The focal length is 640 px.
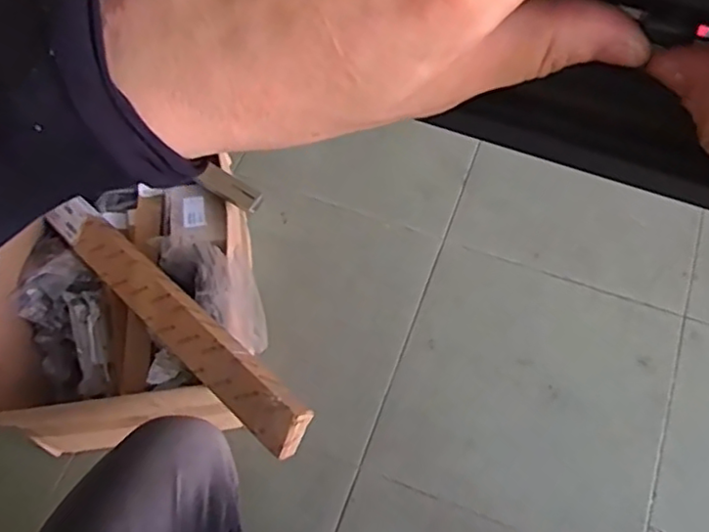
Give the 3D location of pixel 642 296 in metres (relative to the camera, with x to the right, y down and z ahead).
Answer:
(0.479, 0.051, 1.061)

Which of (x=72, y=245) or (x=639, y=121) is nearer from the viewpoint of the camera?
(x=639, y=121)

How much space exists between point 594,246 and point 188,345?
68.7 cm

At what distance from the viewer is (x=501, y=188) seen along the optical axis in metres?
1.144

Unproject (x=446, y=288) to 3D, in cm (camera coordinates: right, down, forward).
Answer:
(15.5, 3.9, 108.0)

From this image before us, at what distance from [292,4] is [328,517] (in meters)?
0.883

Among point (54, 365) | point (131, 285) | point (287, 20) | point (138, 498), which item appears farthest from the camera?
point (54, 365)

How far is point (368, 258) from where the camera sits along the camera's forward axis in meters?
1.117

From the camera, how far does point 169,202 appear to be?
964 millimetres

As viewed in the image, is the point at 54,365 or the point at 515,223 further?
the point at 515,223

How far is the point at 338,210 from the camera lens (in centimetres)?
115.6

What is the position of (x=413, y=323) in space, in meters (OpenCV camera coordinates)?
(0.096, 0.094, 1.049)

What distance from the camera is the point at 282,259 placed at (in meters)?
1.099

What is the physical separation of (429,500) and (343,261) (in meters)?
0.414

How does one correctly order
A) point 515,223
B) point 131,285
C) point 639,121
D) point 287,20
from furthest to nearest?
point 515,223 → point 131,285 → point 639,121 → point 287,20

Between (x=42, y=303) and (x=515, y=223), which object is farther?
(x=515, y=223)

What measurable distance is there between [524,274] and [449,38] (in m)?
0.984

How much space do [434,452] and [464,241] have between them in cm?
36.8

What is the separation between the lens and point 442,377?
1008 mm

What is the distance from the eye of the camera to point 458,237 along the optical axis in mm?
1125

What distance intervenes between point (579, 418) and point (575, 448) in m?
0.047

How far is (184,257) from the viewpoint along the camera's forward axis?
89.8cm

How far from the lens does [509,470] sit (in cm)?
93.8
